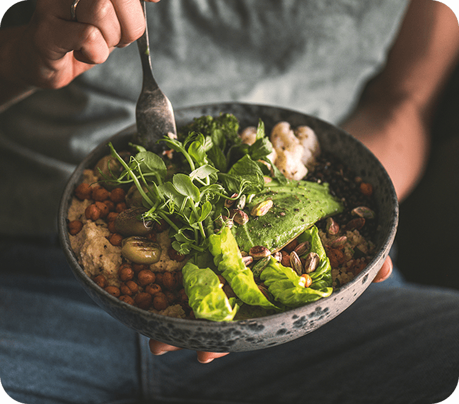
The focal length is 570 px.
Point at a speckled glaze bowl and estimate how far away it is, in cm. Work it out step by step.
Location: (276, 321)
Edge pixels: (104, 309), (391, 184)
Span in pixels = √((391 - 104)² + (309 - 184)²) = 313 px
Physical span ≈ 17.8 cm
Depth = focal length · physical span / span in pixels = 570 · 17.8 / 313 = 32.4 cm
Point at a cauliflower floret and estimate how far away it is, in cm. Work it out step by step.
Location: (294, 149)
Edge pixels: (287, 122), (301, 178)
Span in pixels = √((301 - 287)² + (178 - 122)²) = 58 px
Physical span ≈ 4.1 cm
Depth = focal length · physical span / span in pixels = 570 · 4.1 / 58 = 40.3 cm
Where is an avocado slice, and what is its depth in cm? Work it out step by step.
Location: (285, 213)
Edge pixels: (236, 239), (329, 191)
Span in pixels = √((329 - 236)² + (239 - 191)²) = 105 px
Physical span ≈ 6.5 cm
Depth = focal length · physical span / span in pixels = 570 · 6.5 / 105 = 35.3 cm
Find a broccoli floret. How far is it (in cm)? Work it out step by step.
Location: (215, 130)
Edge pixels: (183, 127), (238, 132)
Span in pixels = √((238 - 183)² + (132 - 127)²) = 55 px
Physical span ≈ 3.8 cm
Depth = focal length · physical span / span in pixels = 570 · 3.8 / 55 = 39.4 cm
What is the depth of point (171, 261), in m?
0.348
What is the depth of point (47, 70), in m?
0.390
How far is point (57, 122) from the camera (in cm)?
48.9
